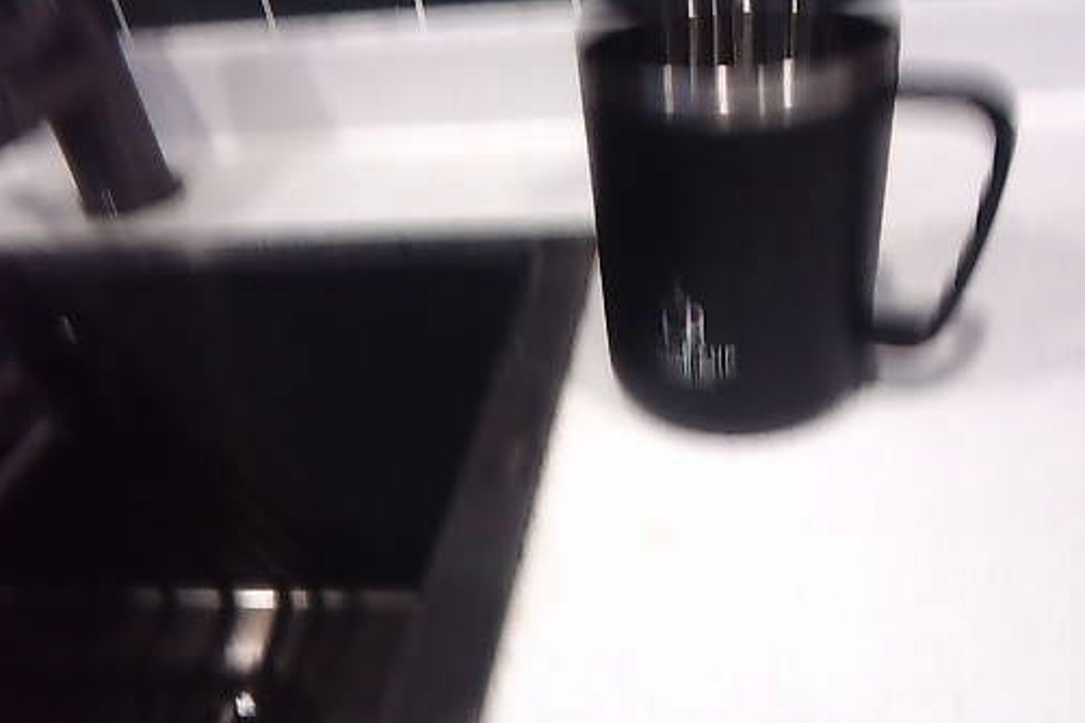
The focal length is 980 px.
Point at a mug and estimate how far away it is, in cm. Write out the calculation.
Pixel: (743, 219)
Opposite edges: (594, 207), (999, 207)
Apparent size = 999 - 594 = 405 px
Physical size: about 11.0 cm
Distance = focal length * physical size / apparent size = 980 * 11.0 / 405 = 26.6 cm
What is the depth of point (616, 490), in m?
0.292
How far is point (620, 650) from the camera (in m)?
0.246
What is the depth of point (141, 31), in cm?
51.1
